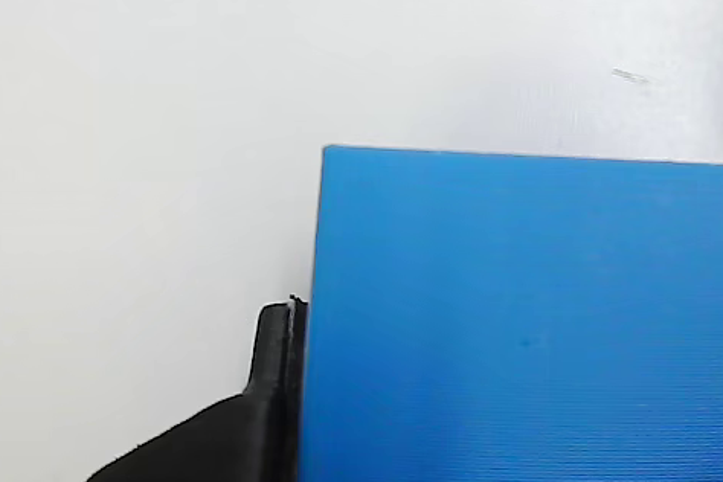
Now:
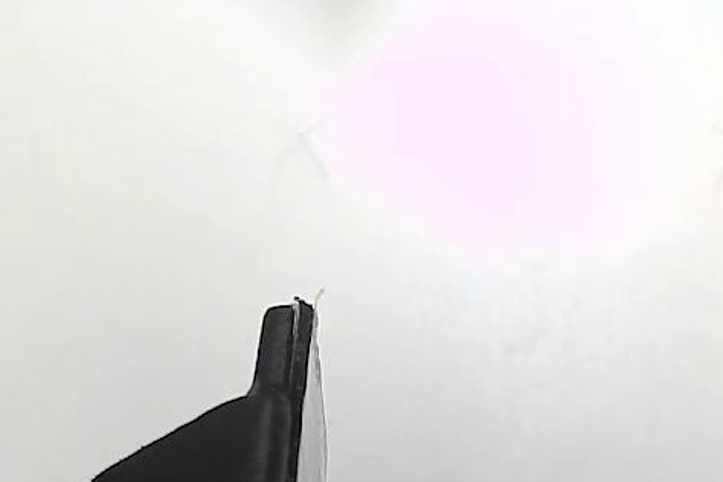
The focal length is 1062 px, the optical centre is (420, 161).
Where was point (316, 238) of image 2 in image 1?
out of view
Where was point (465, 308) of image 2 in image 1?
out of view
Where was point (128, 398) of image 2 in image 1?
out of view
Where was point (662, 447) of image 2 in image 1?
out of view
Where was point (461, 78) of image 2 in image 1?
out of view
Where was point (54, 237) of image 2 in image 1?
out of view
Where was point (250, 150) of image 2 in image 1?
out of view
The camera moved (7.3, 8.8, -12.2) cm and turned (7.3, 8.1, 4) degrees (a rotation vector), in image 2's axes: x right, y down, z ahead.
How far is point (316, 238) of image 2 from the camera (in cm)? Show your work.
Same point in image 1: out of view, so can't triangulate
Depth by eye: about 22.9 cm
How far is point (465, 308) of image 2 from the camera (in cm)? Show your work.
Same point in image 1: out of view, so can't triangulate
Depth by eye: about 22.6 cm
